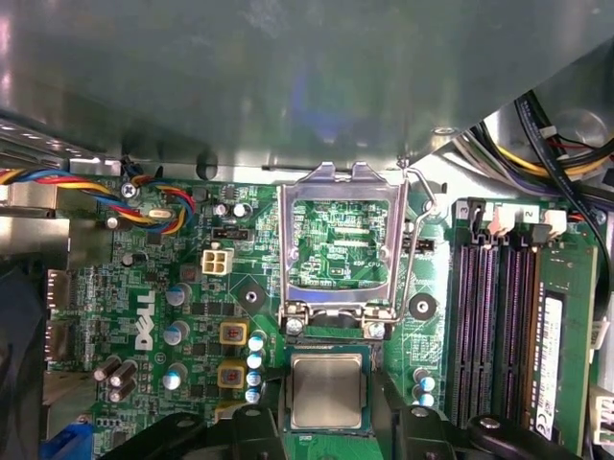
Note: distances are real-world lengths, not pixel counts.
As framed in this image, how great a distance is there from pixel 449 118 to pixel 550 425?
0.13 meters

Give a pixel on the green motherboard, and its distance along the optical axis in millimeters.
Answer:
(192,317), 166 millimeters

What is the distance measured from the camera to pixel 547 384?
14.5 cm

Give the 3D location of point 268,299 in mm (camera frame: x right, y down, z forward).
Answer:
(-17, 28, 166)

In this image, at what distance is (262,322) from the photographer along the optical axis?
0.17m

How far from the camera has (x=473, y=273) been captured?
0.533 feet

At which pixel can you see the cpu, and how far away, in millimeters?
(327,392), 159 millimeters

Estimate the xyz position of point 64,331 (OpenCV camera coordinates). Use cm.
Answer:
(-10.5, 4.2, 16.3)

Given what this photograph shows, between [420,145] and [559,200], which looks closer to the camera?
[420,145]

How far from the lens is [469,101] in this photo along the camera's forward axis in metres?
0.08

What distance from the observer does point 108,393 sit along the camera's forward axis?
6.51 inches

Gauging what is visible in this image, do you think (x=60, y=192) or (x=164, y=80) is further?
(x=60, y=192)

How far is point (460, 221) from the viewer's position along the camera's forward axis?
0.16 m

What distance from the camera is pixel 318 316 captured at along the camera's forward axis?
0.533 feet

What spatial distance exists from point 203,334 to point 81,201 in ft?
0.24

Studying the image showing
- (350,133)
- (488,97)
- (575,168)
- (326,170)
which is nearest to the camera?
(488,97)

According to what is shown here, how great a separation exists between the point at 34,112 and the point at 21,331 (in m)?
0.06

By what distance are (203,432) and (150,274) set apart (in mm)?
88

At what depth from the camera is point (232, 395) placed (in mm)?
163
